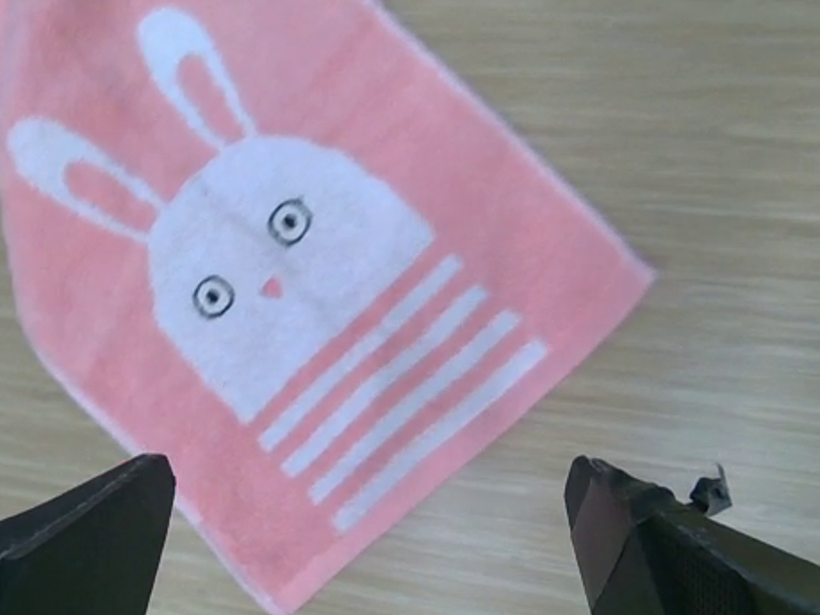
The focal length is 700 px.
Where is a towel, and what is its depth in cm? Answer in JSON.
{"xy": [302, 273], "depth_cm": 33.3}
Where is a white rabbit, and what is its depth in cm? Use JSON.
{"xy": [282, 237], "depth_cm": 33.4}
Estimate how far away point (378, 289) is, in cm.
32.6
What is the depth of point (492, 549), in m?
0.323
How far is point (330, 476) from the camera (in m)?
0.337
